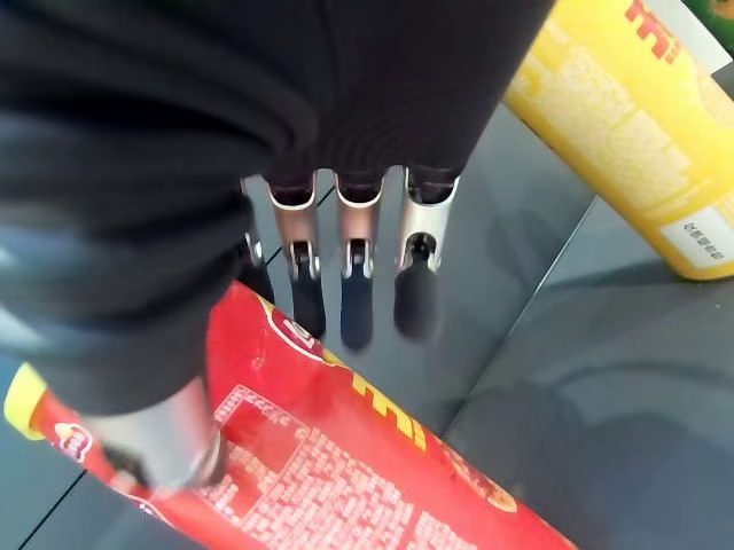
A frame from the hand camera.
3D distance between the spot at (267, 339) and the spot at (701, 423) - 19 centimeters
the spot at (544, 225) distance from viewpoint - 34 centimeters
camera-to-spot at (515, 244) distance - 34 centimeters
depth difference (the spot at (701, 423) farther than the spot at (220, 367)) - 5 centimeters
farther from lens, the spot at (90, 518) or the spot at (294, 401) - the spot at (90, 518)
the spot at (267, 339) distance from viewpoint - 12 centimeters
